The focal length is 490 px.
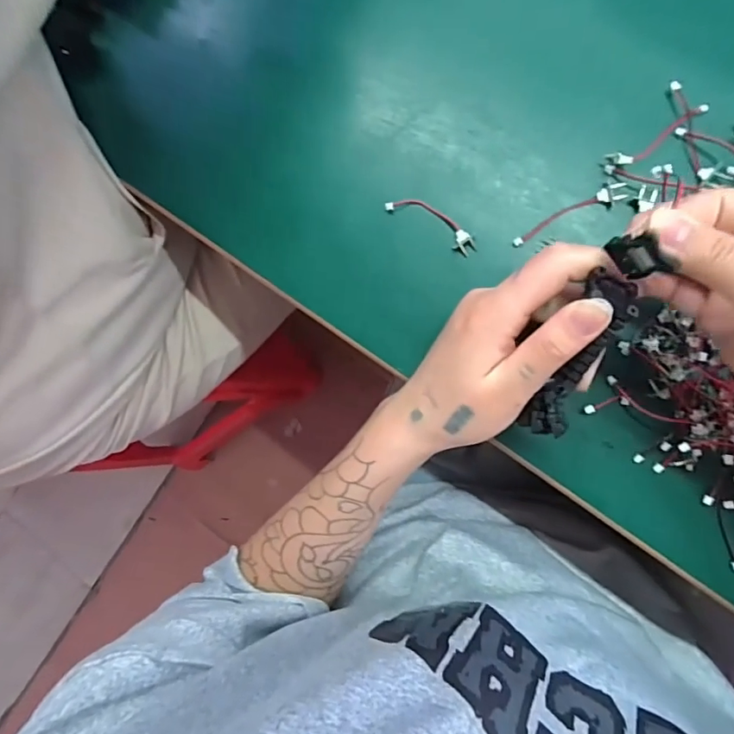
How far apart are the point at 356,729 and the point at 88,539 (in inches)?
51.15

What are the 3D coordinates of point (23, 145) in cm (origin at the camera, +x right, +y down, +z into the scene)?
(-20.7, -13.3, 29.0)

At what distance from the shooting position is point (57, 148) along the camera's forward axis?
31.0cm

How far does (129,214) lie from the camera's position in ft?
1.227

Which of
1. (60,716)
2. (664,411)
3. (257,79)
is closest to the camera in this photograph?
(60,716)

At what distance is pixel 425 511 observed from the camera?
0.430 m

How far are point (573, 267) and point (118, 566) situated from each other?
1.293 meters

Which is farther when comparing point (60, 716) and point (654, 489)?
point (654, 489)

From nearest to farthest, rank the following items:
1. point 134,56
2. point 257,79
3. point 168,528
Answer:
1. point 134,56
2. point 257,79
3. point 168,528

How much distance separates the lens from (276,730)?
188 mm

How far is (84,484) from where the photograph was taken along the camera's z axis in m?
1.215

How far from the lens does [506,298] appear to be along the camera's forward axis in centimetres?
22.7

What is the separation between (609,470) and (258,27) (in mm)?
418

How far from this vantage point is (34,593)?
1306 mm

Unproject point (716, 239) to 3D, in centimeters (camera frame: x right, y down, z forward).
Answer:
(13.5, -4.9, 19.2)

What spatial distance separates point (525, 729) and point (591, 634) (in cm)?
12.0

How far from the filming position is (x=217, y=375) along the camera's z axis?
1.795 ft

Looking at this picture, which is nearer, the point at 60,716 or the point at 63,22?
the point at 60,716

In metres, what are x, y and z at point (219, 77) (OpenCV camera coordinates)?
(-0.120, -0.236, 0.395)

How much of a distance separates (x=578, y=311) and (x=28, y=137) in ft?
1.070

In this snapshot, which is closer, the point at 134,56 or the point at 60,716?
the point at 60,716

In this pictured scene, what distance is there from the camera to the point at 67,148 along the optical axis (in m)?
0.315

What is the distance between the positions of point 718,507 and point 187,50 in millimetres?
479
